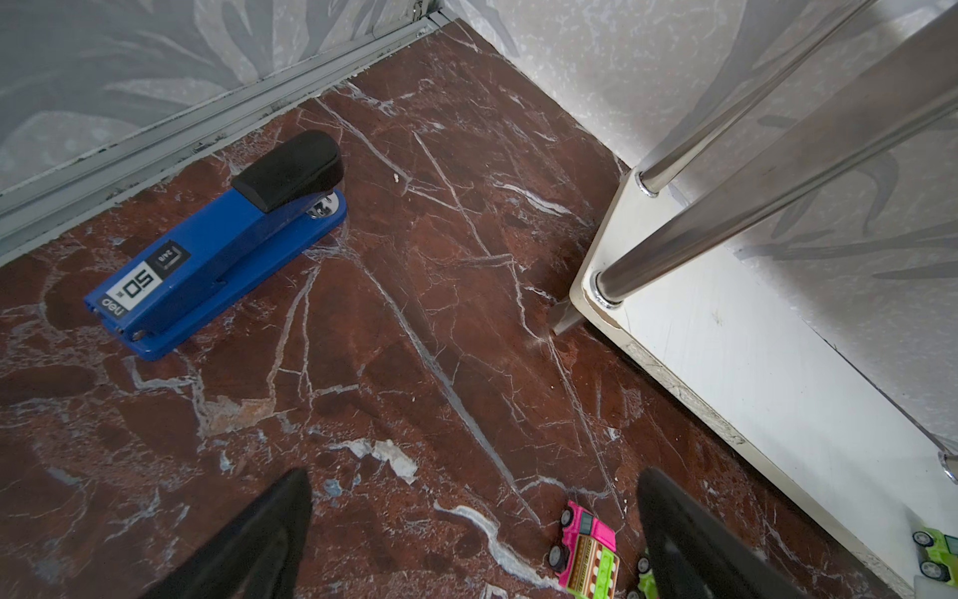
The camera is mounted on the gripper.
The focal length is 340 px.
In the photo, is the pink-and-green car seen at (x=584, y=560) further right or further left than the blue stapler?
Right.
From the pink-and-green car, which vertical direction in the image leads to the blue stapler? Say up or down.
Up.
